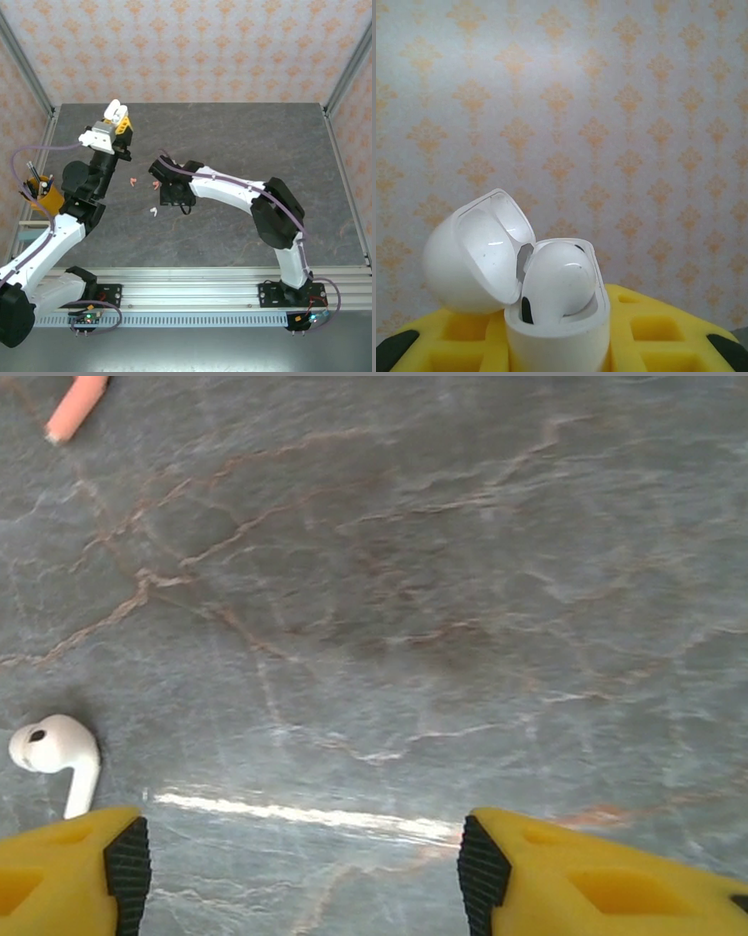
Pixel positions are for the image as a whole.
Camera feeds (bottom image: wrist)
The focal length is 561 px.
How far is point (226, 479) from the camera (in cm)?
14.0
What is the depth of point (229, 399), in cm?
13.7
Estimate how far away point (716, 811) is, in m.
0.135
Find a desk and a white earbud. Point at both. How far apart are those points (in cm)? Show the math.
Desk: pixel (440, 542), depth ≈ 13.5 cm
White earbud: pixel (58, 753), depth ≈ 14.6 cm
Gap in the image plane ≈ 11.1 cm
Depth gap = 14.6 − 13.5 = 1.1 cm
Distance = √(gap in the image plane² + depth gap²) = √(11.1² + 1.1²) = 11.2 cm
